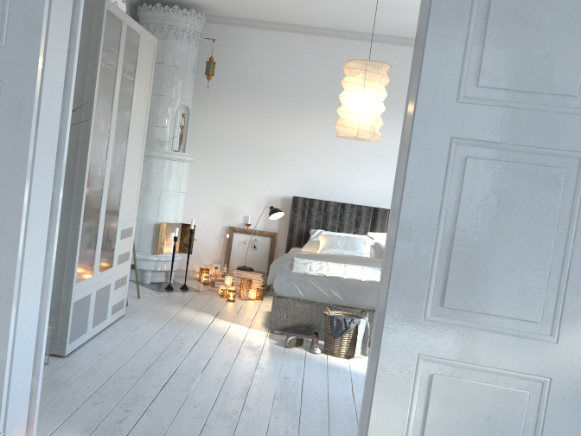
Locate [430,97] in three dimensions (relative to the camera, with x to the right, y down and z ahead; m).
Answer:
(0.45, -0.39, 2.52)

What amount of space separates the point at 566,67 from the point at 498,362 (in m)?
0.95

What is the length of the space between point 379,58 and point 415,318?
5935mm

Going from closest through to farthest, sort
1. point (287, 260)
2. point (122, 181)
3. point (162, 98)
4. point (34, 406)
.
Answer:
point (34, 406)
point (122, 181)
point (287, 260)
point (162, 98)

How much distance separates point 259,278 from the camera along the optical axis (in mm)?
7802

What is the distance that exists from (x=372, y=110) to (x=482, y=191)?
2847mm

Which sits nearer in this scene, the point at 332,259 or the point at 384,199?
the point at 332,259

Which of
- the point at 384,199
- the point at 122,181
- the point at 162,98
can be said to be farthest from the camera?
the point at 384,199

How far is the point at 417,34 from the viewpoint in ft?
9.38

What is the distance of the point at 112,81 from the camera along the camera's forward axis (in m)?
4.87

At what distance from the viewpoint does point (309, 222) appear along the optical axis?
808cm

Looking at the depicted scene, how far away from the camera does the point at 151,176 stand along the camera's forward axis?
751cm

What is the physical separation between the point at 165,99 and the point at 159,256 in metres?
1.56

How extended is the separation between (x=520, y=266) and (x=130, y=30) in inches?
153

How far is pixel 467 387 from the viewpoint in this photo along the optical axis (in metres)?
2.53

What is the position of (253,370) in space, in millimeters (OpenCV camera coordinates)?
(-239, 990, 4955)

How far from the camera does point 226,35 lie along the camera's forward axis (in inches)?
321

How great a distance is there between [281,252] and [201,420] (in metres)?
4.47

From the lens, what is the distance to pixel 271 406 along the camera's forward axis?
4266 millimetres

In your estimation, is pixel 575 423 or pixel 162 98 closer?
pixel 575 423

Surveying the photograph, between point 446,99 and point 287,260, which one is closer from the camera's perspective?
point 446,99

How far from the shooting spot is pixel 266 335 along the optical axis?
604cm

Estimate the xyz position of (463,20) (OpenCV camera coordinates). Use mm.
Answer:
(552, -630, 2490)
